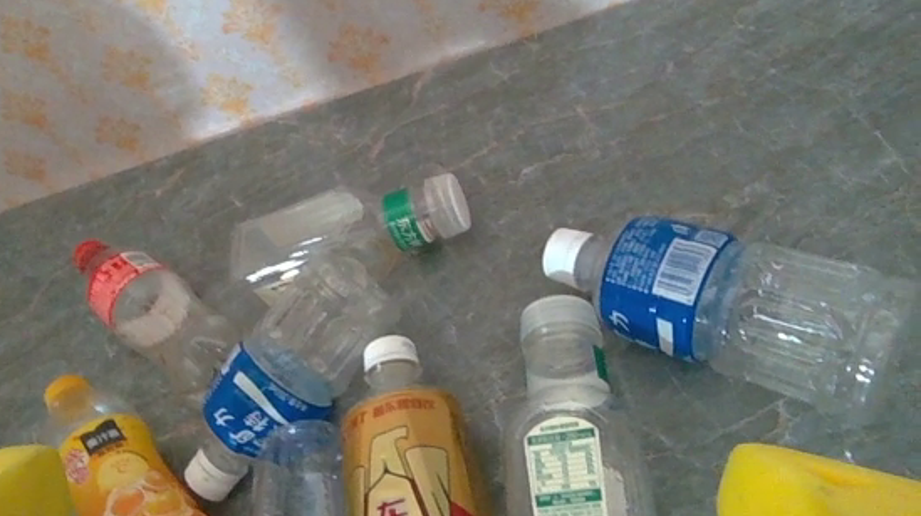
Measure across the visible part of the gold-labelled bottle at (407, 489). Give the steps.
Real size ~ 6.1 cm
Edges: (348, 496), (480, 482)
Apparent size = sqrt((480 - 348)**2 + (496 - 482)**2) = 133 px
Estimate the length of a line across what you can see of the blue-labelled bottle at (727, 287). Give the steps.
Real size ~ 5.7 cm
Edges: (702, 361), (743, 243)
Apparent size = sqrt((743 - 702)**2 + (361 - 243)**2) = 125 px
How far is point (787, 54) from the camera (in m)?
0.42
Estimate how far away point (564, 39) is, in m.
0.53
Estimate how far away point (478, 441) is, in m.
0.36
